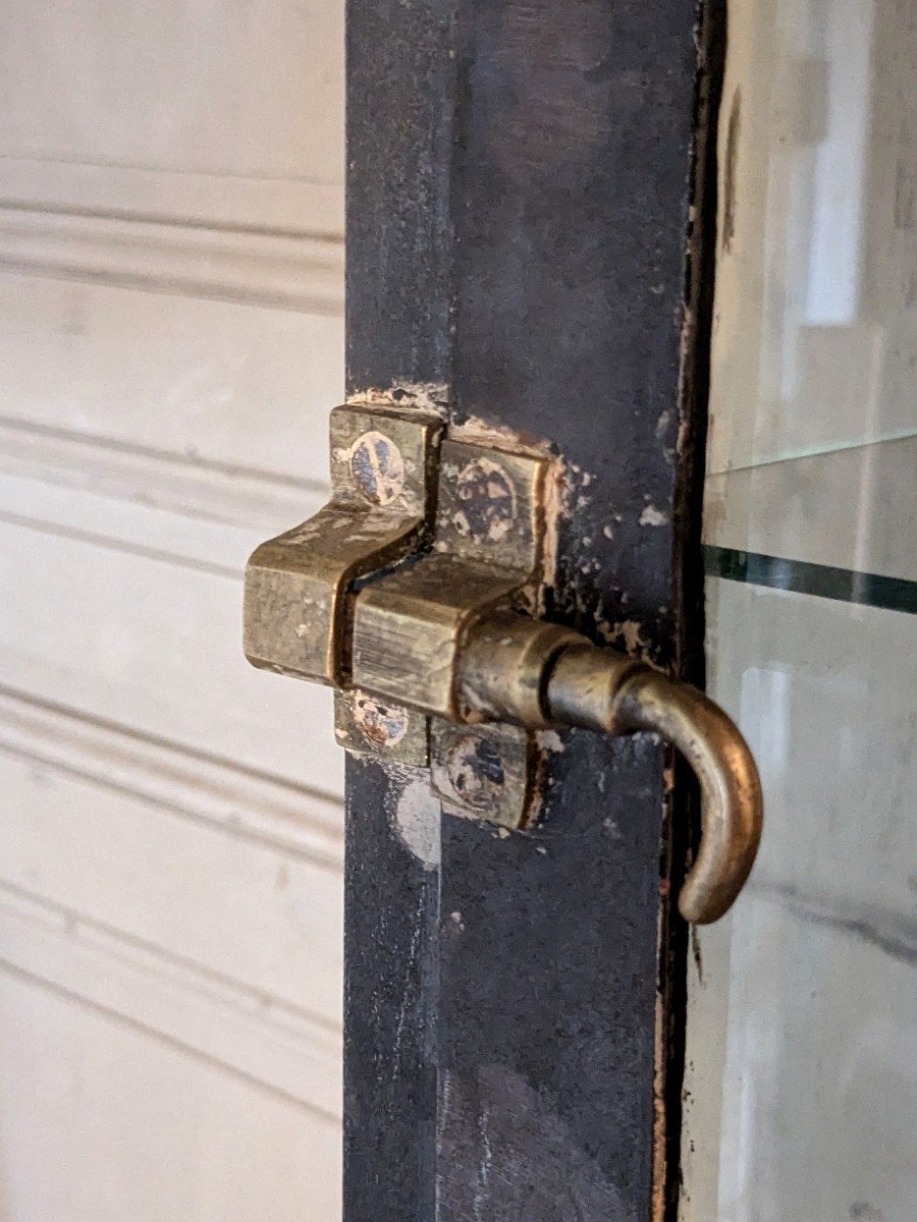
Query: With the gripper opened to 0.024 meters, will the brass latch fit between the fingers?
Result: no
Query: What is the maximum extent of the brass mounting plate @ <441, 618>?
Result: It's 0.046 meters long.
Query: How far from the camera would you say the brass latch is?
Result: The brass latch sits about 0.240 meters away.
Query: Please tell me the depth of the brass mounting plate @ <441, 618> as seen from the camera.
Result: Approximately 0.242 meters.
